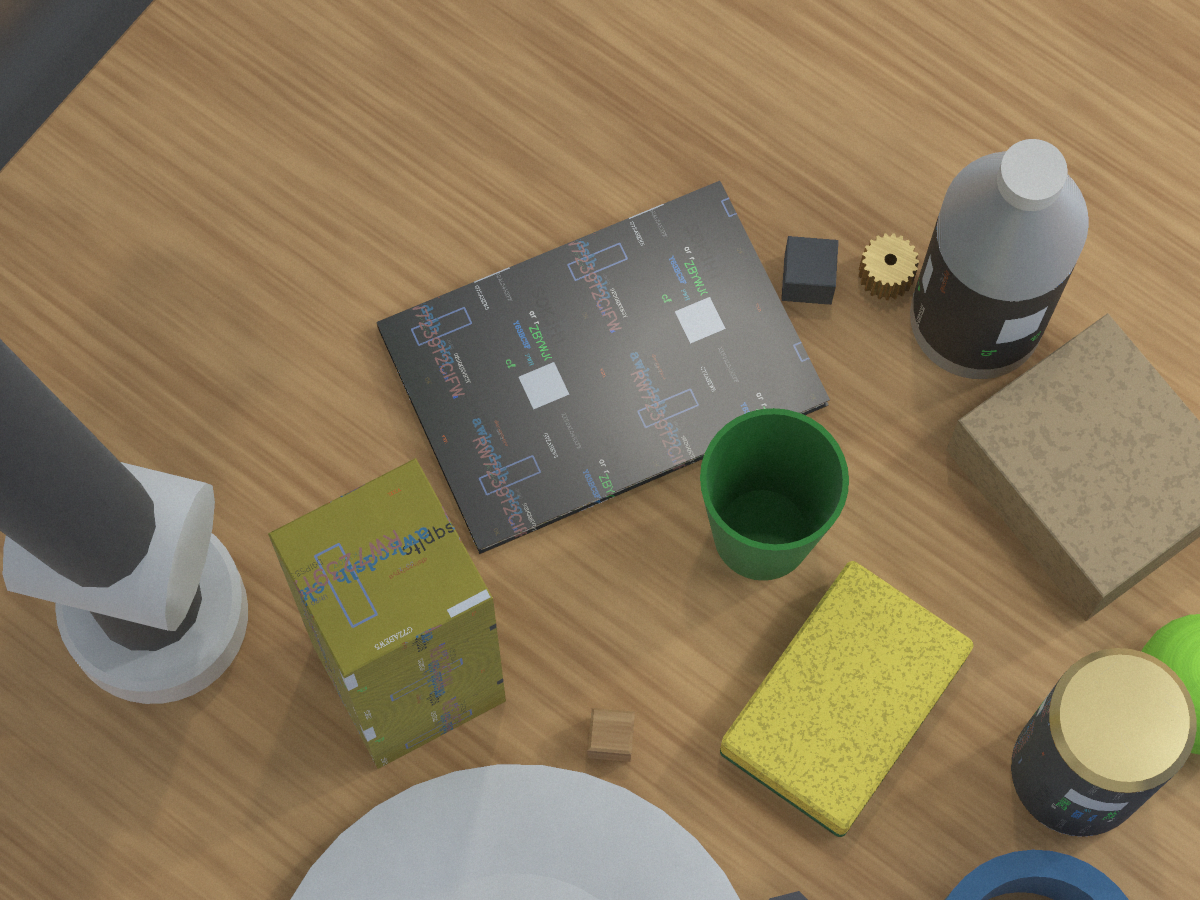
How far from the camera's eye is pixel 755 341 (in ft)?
4.501

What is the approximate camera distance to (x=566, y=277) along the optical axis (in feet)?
4.535

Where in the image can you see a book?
[598,364]

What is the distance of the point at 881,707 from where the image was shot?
1295 millimetres

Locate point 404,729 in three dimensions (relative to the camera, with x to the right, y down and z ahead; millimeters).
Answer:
(-92, 132, 1265)

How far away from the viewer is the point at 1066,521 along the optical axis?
1.302 m

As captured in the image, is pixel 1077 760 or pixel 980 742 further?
pixel 980 742

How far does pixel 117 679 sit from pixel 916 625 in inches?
15.28

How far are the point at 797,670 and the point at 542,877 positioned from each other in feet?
0.521

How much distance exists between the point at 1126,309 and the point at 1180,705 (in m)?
0.267

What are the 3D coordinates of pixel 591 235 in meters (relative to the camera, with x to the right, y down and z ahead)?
(-0.004, -0.111, 1.390)

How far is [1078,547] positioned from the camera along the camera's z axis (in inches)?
51.10

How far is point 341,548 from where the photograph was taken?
1139 mm

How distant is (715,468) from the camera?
4.225 ft

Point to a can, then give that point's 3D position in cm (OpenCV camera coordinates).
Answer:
[1103, 742], at (22.4, 13.0, 119.3)

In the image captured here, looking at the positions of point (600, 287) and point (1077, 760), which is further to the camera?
point (600, 287)

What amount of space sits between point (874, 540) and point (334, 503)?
0.324 m

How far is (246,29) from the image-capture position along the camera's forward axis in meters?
1.435
